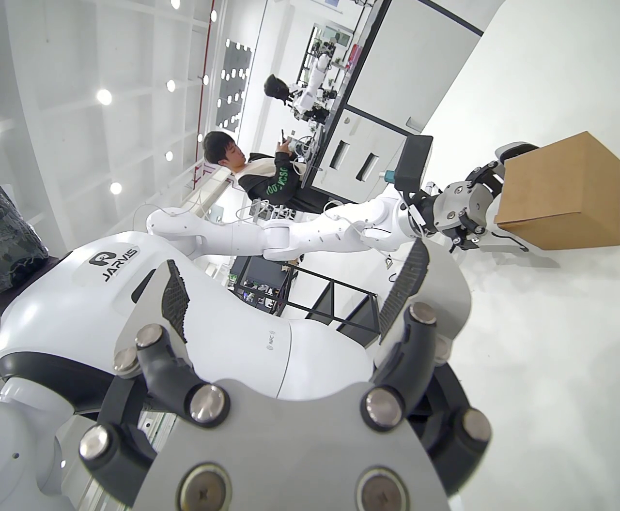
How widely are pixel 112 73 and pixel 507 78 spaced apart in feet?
18.118

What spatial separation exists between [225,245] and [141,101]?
18.289ft

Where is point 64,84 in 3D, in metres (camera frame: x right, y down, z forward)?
(-3.419, -2.332, 3.097)

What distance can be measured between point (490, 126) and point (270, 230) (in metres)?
0.524

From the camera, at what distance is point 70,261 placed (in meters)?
0.339

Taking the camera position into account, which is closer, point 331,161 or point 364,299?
point 331,161

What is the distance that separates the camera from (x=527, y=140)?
1.028 ft

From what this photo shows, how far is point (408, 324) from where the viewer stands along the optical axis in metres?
0.074

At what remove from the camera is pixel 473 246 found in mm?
289

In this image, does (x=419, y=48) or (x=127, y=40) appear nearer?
(x=419, y=48)

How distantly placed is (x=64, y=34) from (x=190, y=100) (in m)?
3.006

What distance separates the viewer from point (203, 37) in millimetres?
5335

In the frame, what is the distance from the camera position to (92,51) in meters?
3.277

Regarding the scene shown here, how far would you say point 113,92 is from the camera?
3.864m

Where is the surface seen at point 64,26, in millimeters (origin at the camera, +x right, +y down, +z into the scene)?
(-3219, -3002, 2762)

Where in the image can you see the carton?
(557, 192)

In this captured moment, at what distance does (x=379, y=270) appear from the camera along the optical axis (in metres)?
2.268

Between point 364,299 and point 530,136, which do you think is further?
point 364,299
